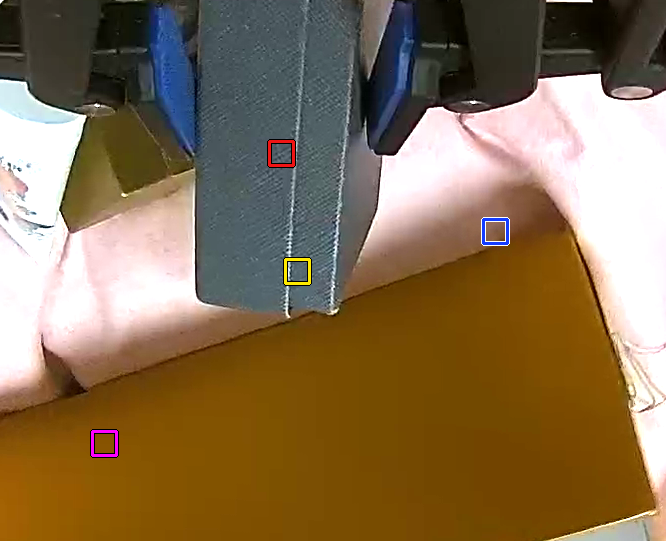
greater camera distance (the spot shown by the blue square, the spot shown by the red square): The spot shown by the blue square
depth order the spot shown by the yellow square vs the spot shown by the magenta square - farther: The spot shown by the magenta square
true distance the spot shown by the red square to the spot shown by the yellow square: 0.03 meters
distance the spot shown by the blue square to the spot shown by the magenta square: 0.18 meters
